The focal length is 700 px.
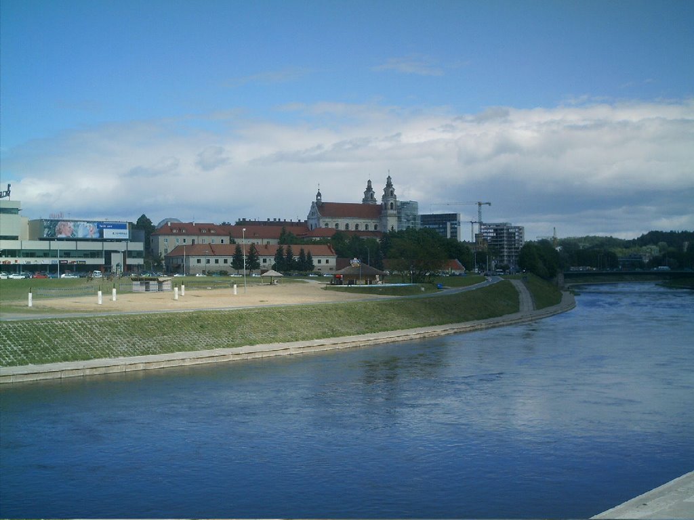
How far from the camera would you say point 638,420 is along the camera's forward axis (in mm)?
21859

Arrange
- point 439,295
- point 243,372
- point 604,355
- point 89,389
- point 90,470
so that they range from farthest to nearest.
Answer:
1. point 439,295
2. point 604,355
3. point 243,372
4. point 89,389
5. point 90,470

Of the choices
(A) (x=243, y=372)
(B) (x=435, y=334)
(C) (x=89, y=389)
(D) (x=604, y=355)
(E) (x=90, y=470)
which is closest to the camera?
(E) (x=90, y=470)

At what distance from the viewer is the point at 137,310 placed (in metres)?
43.9

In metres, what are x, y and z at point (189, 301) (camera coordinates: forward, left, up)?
(53.12, 11.94, -3.16)

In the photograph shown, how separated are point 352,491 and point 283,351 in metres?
23.0

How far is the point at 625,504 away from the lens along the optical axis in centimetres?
1264

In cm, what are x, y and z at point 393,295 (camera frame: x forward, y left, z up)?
(6775, -449, -344)

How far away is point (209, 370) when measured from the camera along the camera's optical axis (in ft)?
105

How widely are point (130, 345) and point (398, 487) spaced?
2254cm

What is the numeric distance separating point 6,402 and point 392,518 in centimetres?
1604

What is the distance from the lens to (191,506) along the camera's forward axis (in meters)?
14.6

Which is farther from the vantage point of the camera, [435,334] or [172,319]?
[435,334]

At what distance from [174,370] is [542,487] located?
20444mm

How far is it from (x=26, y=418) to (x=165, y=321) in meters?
17.3

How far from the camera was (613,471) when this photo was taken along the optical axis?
1686cm

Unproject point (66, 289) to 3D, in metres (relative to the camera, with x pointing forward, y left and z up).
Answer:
(60.38, 24.13, -2.54)

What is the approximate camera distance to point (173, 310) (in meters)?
44.1

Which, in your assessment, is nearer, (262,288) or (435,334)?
(435,334)

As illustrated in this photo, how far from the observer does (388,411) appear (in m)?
23.5

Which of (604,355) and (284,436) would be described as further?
(604,355)

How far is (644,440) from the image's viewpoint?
63.9 feet

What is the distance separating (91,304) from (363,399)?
28416 mm
